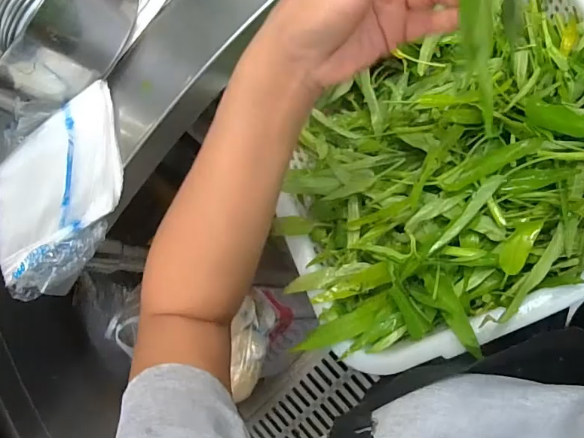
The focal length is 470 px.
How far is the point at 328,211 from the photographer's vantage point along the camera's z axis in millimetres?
416

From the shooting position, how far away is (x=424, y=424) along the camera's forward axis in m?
0.234

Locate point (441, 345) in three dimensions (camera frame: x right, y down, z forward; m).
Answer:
(0.115, 0.098, 0.338)

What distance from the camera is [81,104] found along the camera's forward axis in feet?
1.463

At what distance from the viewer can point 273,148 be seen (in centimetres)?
27.9

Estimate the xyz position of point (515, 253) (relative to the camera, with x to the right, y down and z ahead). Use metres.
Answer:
(0.159, 0.023, 0.303)

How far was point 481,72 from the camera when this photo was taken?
0.212 m

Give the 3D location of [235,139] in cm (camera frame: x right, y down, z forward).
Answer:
(-3.4, -4.7, 27.0)

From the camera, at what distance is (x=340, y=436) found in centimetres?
23.8

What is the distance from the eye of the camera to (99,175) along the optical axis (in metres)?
0.411

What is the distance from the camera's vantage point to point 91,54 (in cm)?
44.6

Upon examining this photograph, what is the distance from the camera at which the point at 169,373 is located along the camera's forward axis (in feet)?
0.886
